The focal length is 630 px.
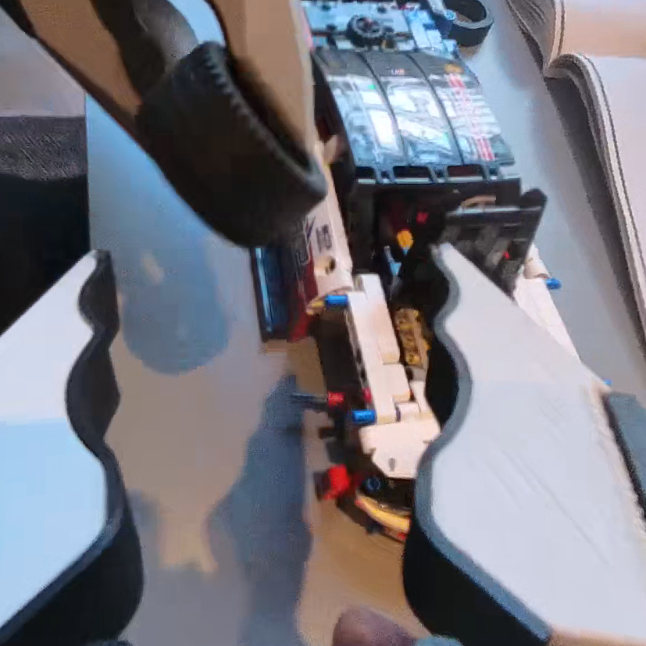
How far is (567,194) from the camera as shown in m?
0.379

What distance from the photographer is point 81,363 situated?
95mm

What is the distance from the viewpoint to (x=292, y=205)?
0.439 ft

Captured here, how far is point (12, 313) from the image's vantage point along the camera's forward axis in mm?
380

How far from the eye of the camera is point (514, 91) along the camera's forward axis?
0.415 m

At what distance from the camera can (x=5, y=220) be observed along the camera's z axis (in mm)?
404
